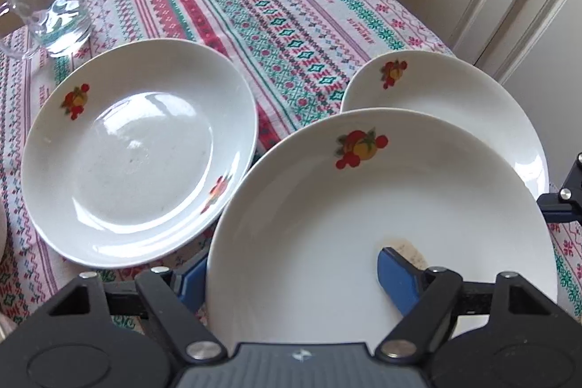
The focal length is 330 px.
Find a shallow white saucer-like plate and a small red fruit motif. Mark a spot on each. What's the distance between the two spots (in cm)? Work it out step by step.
Shallow white saucer-like plate: at (437, 85), depth ≈ 26.4 cm
Small red fruit motif: at (360, 145), depth ≈ 15.8 cm
Offset across the image ≈ 11.0 cm
Depth offset = 26.4 − 15.8 = 10.6 cm
Total distance = √(offset across the image² + depth offset²) = √(11.0² + 10.6²) = 15.3 cm
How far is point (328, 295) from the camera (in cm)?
14.2
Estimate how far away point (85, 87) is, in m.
0.223
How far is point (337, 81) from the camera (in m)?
0.270
